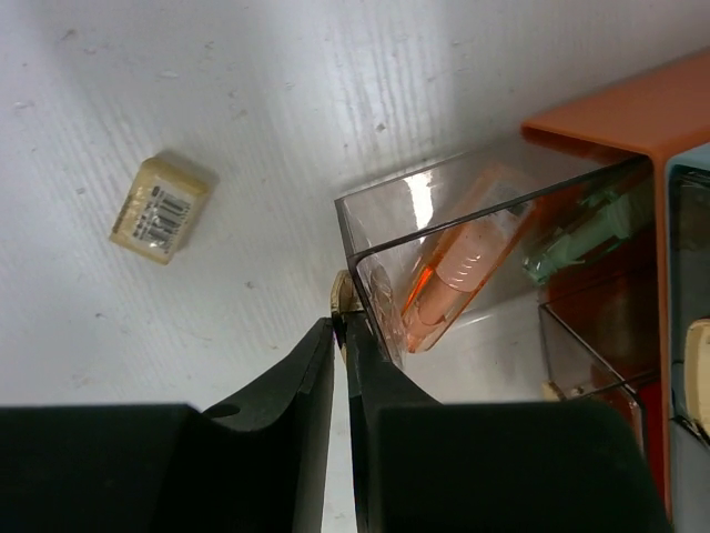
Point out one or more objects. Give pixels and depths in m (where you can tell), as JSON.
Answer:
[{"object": "clear drawer", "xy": [466, 255]}, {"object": "little knob", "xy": [345, 295], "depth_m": 0.144}]

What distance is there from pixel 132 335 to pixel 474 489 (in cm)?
18.7

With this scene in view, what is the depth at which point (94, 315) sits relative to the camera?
179 millimetres

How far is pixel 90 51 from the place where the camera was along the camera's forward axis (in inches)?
5.60

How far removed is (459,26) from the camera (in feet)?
0.506

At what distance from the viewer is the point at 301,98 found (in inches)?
6.18

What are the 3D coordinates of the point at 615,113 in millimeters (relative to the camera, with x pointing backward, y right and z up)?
(-137, 81, 49)

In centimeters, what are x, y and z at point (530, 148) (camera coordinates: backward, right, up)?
(-15.4, 6.1, 4.3)

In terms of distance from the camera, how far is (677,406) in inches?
4.99

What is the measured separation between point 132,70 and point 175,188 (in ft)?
0.134

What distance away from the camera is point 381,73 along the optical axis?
0.157 metres

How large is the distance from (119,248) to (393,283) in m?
0.107

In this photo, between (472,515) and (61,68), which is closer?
(472,515)

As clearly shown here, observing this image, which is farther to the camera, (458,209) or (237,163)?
(237,163)

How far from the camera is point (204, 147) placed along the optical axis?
15.9 cm

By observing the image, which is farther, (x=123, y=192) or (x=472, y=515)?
(x=123, y=192)

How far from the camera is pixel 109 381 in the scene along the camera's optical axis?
7.57 inches

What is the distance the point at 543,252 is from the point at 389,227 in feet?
0.191
